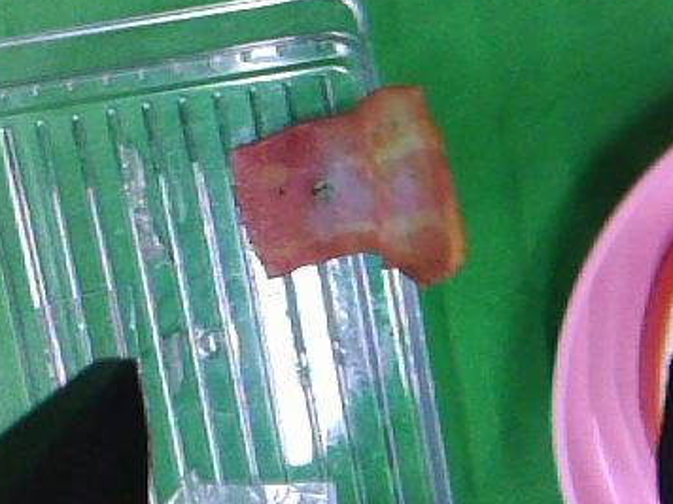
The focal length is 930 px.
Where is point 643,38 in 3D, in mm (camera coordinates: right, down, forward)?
(91, -63, 267)

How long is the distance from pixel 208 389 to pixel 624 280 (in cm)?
13.1

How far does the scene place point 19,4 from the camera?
28.1 cm

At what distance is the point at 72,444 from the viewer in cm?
9.9

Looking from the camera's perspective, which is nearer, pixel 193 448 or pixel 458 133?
pixel 458 133

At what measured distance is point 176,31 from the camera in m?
0.278

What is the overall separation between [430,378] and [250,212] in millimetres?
75

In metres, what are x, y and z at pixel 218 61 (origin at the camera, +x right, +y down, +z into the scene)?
(-0.035, -0.057, 0.279)

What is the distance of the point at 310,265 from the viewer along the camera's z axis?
0.936 feet

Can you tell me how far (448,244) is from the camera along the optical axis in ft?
0.633

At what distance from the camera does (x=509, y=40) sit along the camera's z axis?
27.0 cm

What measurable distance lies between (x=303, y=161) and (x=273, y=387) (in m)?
0.072

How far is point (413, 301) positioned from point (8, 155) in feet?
0.427

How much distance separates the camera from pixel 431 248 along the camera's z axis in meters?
0.200

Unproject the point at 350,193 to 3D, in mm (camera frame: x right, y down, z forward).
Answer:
(4, -18, 282)

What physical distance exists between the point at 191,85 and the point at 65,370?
0.097 meters

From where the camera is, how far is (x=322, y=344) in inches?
11.49

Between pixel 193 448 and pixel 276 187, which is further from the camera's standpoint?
pixel 193 448

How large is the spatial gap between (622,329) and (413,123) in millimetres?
117

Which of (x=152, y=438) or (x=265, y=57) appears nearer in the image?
(x=265, y=57)

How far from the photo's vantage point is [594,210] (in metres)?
0.277
